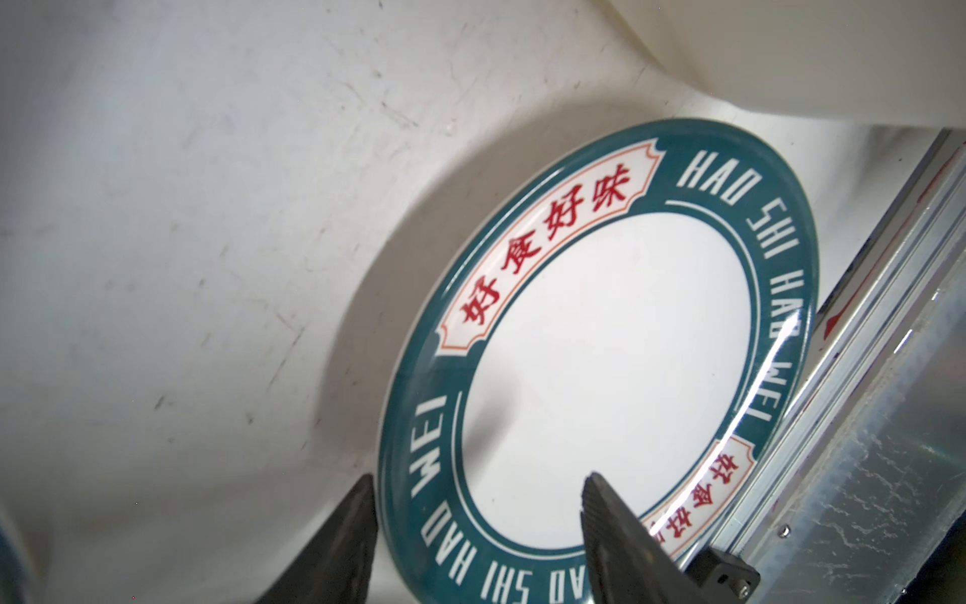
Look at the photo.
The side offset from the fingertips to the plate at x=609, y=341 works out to 45 millimetres right.
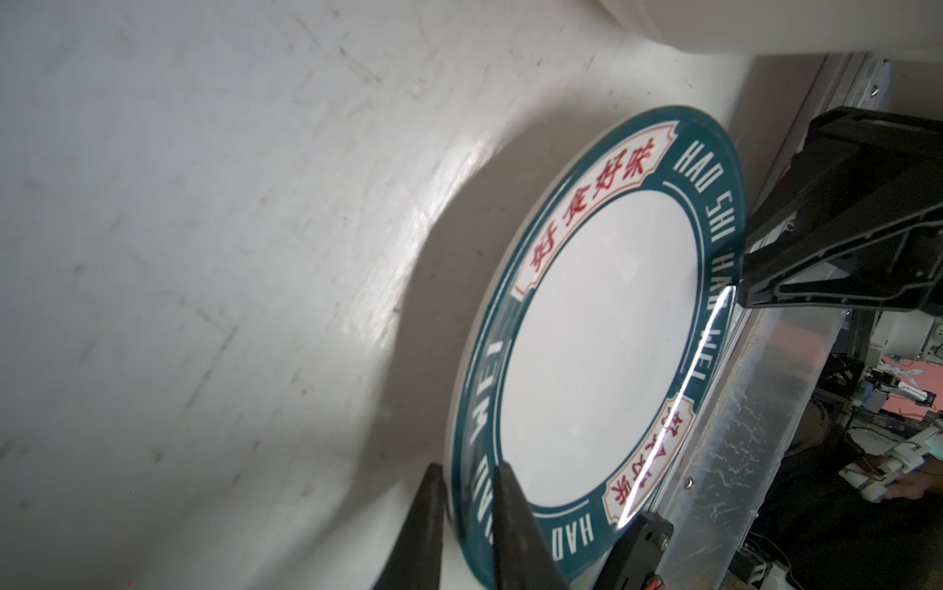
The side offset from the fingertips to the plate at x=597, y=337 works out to 50 millimetres right.
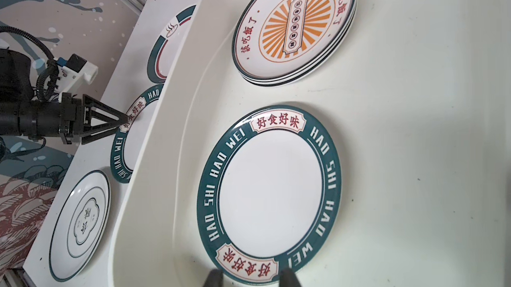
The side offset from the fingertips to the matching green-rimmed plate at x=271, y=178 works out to 26 millimetres right.
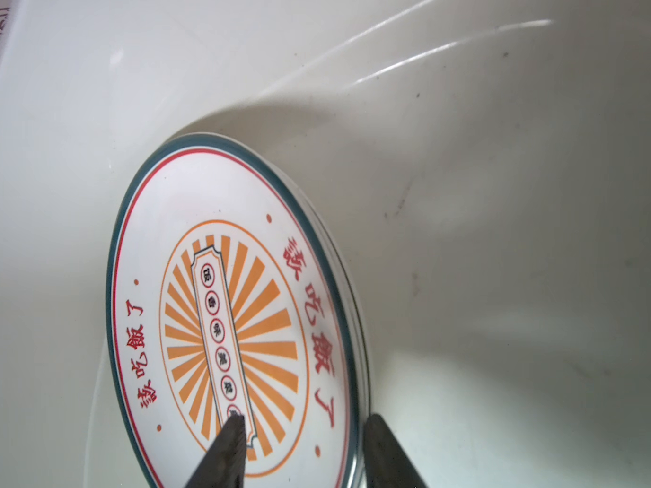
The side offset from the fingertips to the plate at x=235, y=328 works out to 30 millimetres left.
